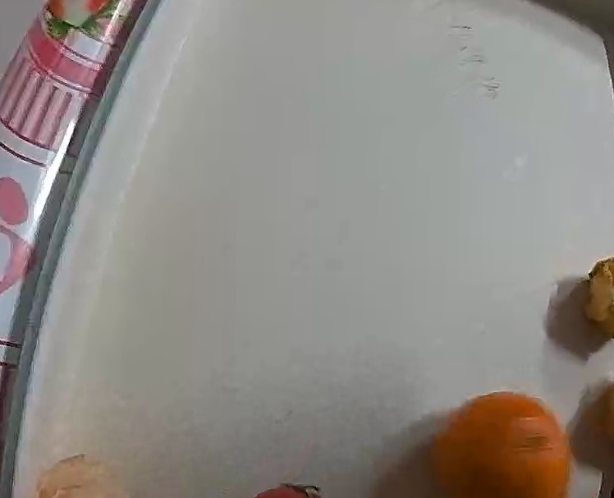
Operator: Guess how far the surface at (429, 109) is from the lens. Answer in cm. Roughly is fine. Return JSON.
Robot: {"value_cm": 18}
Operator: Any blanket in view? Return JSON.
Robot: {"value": false}
Operator: Give a pixel on the white tray, and its distance along the optical axis in cm. Return JSON.
Robot: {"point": [318, 198], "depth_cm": 17}
